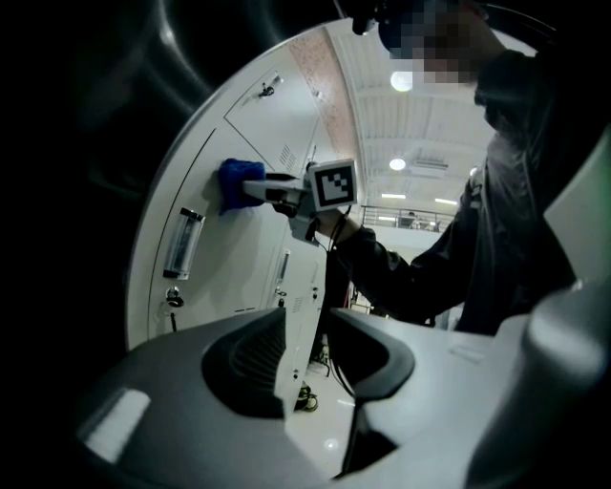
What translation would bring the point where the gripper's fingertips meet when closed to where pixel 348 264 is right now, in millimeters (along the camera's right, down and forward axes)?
(78, -10, 178)

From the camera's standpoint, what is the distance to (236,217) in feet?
0.844

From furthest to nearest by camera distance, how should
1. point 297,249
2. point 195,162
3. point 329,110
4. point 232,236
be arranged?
point 329,110 > point 297,249 > point 232,236 > point 195,162

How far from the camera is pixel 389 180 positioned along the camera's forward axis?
421.6cm

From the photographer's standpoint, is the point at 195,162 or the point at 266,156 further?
the point at 266,156

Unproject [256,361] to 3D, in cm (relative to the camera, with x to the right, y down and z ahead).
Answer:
(-2.7, 6.4, 6.2)

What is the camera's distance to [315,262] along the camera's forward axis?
0.636m

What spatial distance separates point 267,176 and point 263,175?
30 mm

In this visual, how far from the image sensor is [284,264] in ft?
1.392

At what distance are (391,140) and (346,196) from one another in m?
4.475

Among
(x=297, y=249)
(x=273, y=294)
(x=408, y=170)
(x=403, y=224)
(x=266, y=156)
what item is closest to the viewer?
(x=266, y=156)

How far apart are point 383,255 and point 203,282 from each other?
344mm

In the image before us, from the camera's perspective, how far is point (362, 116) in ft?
8.989

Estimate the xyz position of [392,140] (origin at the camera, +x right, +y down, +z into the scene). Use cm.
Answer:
(228.1, -272.0, 302.2)

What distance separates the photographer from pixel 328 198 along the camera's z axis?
0.200m

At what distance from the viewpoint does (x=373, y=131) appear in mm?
2989

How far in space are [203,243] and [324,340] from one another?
169.9 centimetres

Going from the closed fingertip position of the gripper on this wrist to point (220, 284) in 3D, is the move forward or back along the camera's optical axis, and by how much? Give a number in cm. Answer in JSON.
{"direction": "forward", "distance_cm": 12.8}

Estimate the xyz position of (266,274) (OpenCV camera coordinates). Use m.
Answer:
(-0.103, 0.081, 0.357)

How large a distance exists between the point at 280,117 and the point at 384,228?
4780 millimetres

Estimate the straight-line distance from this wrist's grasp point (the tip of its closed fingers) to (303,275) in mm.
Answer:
441

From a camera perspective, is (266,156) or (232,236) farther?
(266,156)

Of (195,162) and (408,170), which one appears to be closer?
(195,162)

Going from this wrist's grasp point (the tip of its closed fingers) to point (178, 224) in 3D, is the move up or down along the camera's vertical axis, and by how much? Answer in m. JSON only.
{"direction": "up", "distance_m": 0.079}

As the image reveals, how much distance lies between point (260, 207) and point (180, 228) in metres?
0.170

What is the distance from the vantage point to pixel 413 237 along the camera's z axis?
3.898m

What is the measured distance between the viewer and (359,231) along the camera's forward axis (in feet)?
0.883
